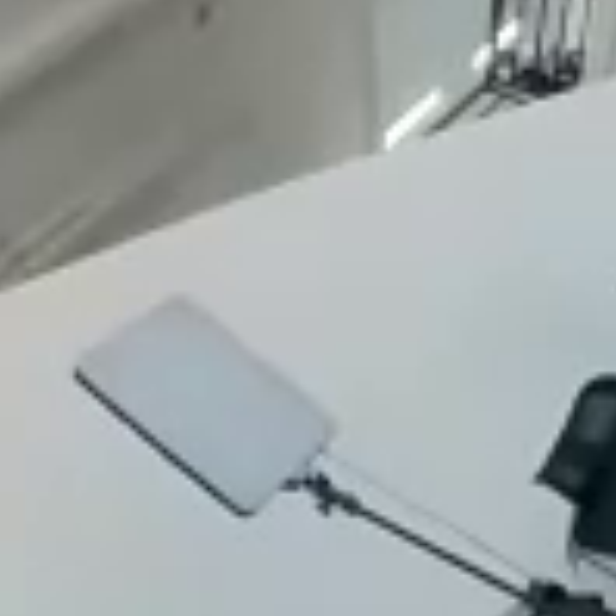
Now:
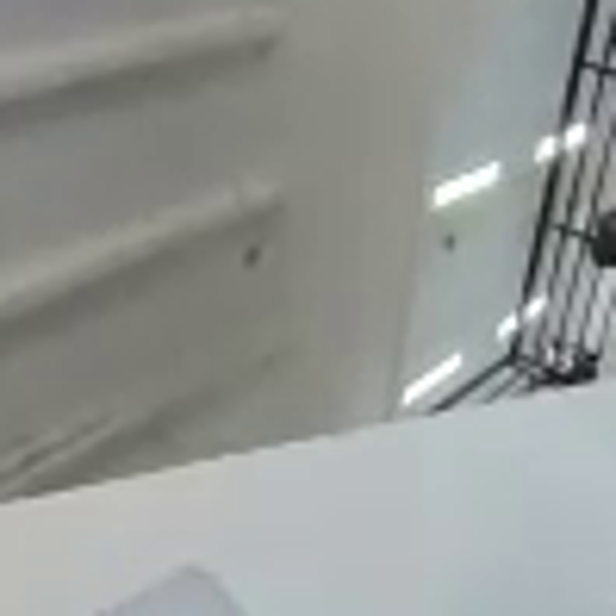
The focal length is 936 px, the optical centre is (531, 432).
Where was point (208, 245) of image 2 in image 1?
[156, 11]
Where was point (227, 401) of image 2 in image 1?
[203, 170]
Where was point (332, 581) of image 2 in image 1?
[330, 317]
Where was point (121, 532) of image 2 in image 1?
[110, 302]
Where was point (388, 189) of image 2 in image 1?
out of view
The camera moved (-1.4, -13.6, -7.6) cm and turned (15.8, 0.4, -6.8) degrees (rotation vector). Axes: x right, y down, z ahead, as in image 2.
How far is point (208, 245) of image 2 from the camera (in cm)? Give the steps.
Match in image 1: (156, 11)
Lens distortion: too large to triangulate
Depth by eye ≈ 800.8 cm
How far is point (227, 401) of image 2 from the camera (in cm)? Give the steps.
Match in image 1: (203, 170)
Lens distortion: too large to triangulate
Depth by eye ≈ 903.0 cm
